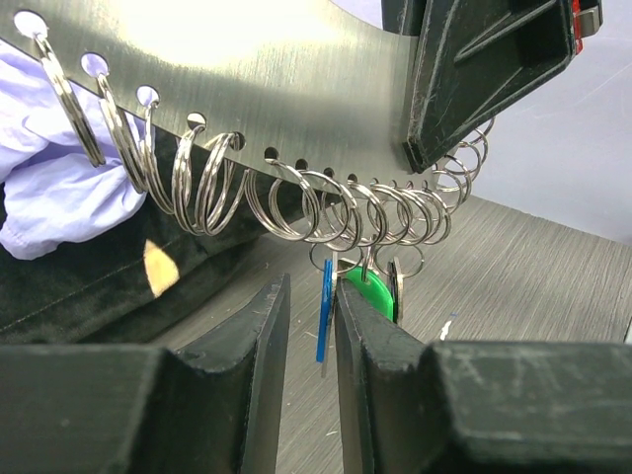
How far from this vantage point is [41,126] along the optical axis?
282mm

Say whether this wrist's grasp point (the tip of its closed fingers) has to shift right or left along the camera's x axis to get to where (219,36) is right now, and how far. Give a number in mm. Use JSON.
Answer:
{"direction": "left", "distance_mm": 17}

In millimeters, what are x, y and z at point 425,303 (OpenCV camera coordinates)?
(131, 78, 466)

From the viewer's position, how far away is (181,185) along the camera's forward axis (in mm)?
79

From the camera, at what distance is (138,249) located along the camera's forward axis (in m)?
0.371

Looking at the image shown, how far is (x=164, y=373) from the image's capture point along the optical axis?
1.43 inches

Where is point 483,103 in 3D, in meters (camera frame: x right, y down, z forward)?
(0.060, -0.049, 0.138)

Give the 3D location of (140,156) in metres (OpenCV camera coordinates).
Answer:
(-0.033, -0.015, 0.073)

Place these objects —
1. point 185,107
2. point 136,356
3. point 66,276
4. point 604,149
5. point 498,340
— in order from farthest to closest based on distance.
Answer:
point 604,149 > point 498,340 > point 66,276 > point 185,107 > point 136,356

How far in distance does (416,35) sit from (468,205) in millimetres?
530

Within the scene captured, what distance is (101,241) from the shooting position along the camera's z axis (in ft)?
1.152

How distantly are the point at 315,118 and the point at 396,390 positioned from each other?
71mm

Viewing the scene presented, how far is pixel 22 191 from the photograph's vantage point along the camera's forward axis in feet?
0.981

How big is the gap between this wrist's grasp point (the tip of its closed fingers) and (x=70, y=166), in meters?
0.258

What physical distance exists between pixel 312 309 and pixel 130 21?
0.423 m

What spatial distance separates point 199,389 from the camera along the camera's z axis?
1.81 inches

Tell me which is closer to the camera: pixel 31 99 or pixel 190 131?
pixel 190 131

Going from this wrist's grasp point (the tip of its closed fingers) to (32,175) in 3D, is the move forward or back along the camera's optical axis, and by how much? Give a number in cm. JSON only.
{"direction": "forward", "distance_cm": 15.1}

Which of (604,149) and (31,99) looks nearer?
(31,99)

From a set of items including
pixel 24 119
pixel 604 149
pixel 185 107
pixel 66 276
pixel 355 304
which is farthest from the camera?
pixel 604 149

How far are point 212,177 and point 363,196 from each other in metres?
0.045

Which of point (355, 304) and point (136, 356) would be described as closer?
point (136, 356)

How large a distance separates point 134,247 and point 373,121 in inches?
12.67

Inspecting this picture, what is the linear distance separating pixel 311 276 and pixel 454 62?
40.9 cm

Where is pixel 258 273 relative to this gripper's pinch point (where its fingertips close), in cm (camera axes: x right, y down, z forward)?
(-7.7, 3.0, 37.9)

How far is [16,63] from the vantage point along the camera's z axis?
0.971 ft

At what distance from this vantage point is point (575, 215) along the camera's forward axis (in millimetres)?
605
